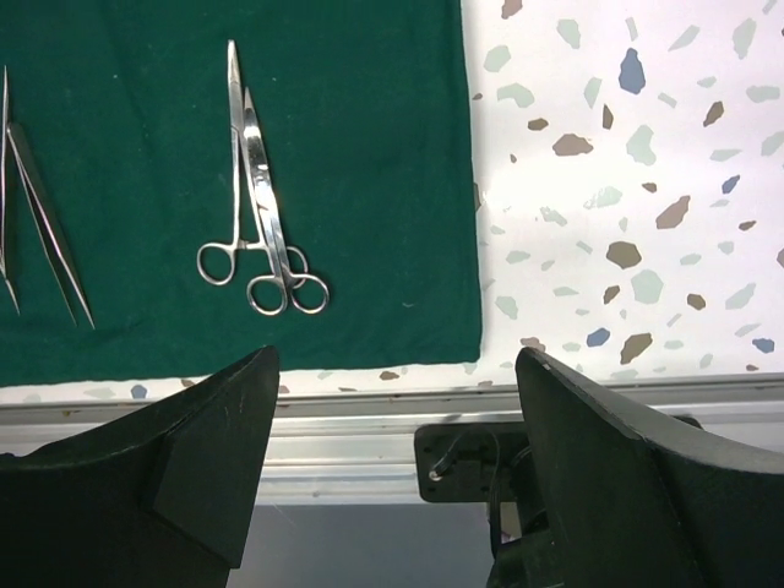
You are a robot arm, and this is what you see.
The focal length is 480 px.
From the jaws, how far left or right is the scissors @ (x=259, y=234)? Answer: 86 mm left.
Determine the axial distance between the fingertips and the scissors @ (x=259, y=234). Answer: 138 mm.
